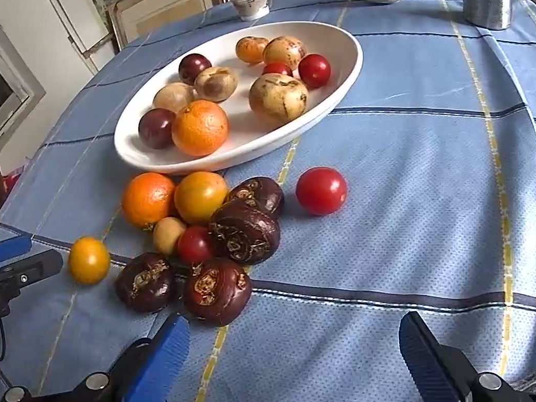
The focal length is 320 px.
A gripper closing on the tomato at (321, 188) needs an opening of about 3.2 cm.
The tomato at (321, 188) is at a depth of 19.1 cm.
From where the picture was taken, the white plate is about 29.2 cm away.
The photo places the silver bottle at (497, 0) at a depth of 26.5 cm.
